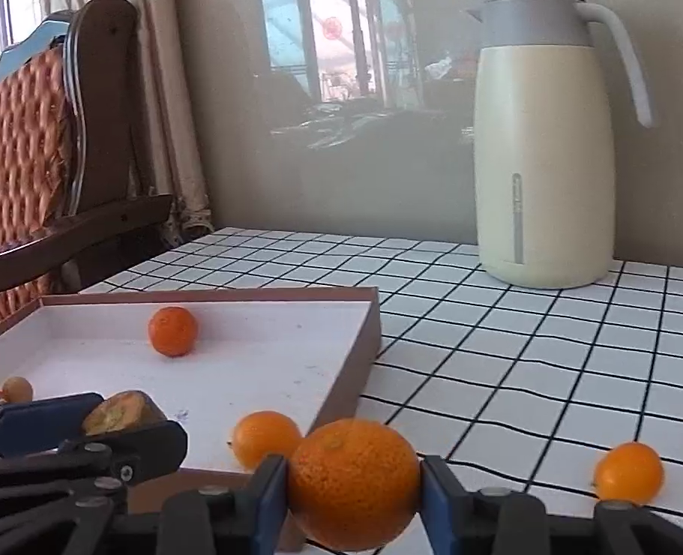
how far away is the spot at pixel 576,85 from the camera in this shot
(Unit: cm)
Answer:
42.2 centimetres
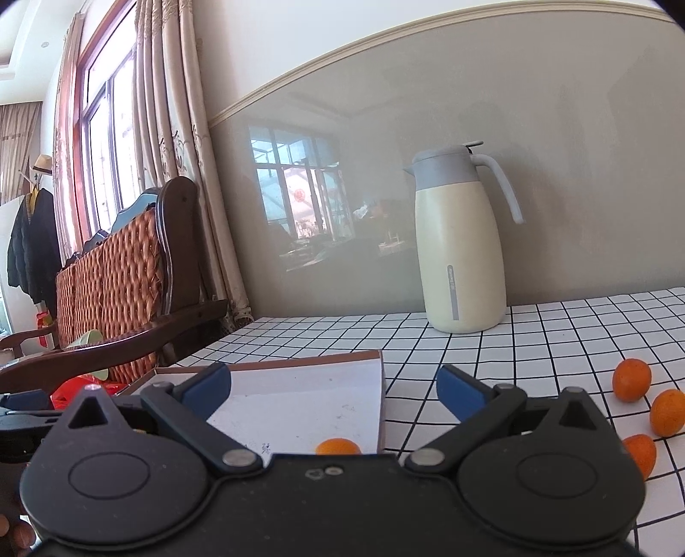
how far away is the spot at pixel 558,164 from the camera in this shot
(Unit: cm)
Answer:
41.4 centimetres
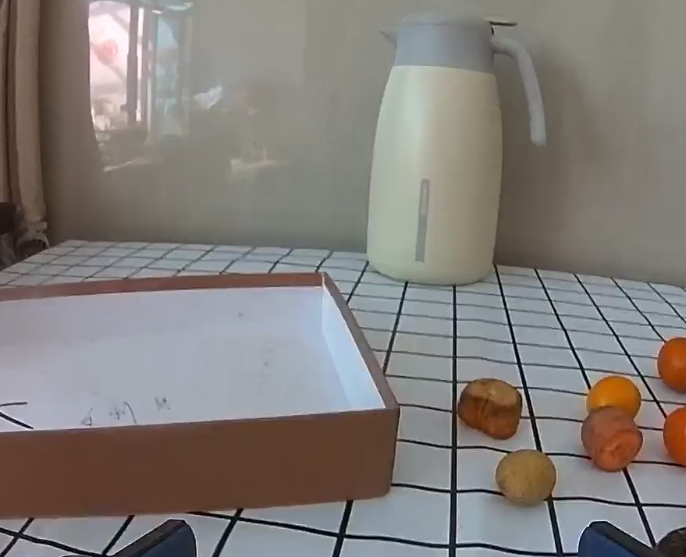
how far away is the spot at pixel 682,347 from the camera in this shot
(Unit: cm)
Answer:
35.6 centimetres
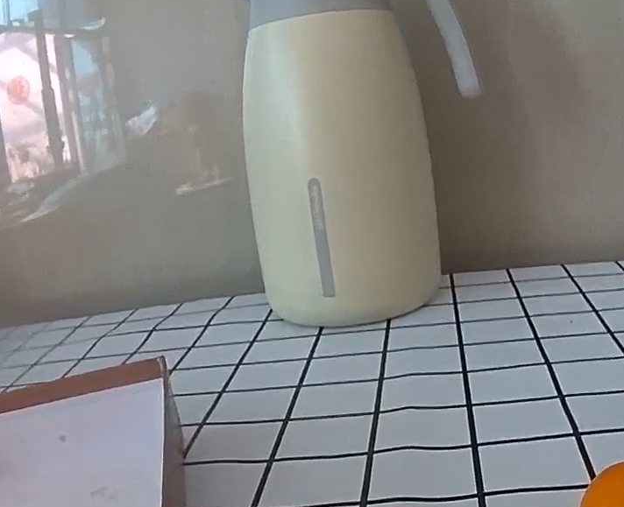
how far away is the spot at pixel 224,19 from the camera in this shot
(Unit: cm)
Answer:
55.9 centimetres
